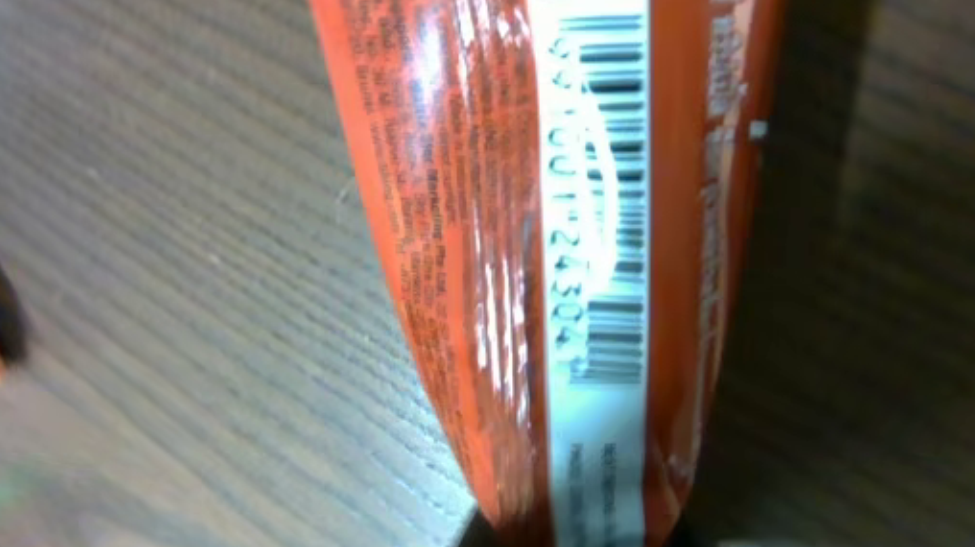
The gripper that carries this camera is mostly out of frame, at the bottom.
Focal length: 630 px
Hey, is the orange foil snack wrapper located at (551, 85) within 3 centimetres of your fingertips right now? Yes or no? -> No
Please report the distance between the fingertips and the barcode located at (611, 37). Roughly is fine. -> Distance from the claw tips to the barcode located at (611, 37) is estimated at 7 centimetres.
